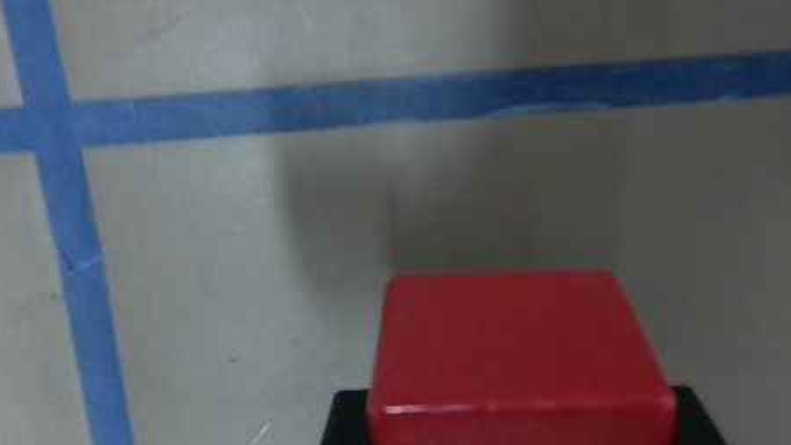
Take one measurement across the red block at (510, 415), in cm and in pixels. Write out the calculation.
True span ≈ 4.9 cm
Opposite edges: (370, 415), (674, 415)
Span in the image = 674 - 370 = 304 px
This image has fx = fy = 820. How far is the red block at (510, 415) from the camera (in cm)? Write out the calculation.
Distance from the camera = focal length * true span / span in the image = 820 * 4.9 / 304 = 13.2 cm
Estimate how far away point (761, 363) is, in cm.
19.3
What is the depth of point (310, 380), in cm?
19.1
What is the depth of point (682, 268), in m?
0.19
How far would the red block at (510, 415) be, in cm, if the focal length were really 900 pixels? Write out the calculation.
Distance from the camera = focal length * true span / span in the image = 900 * 4.9 / 304 = 14.5 cm
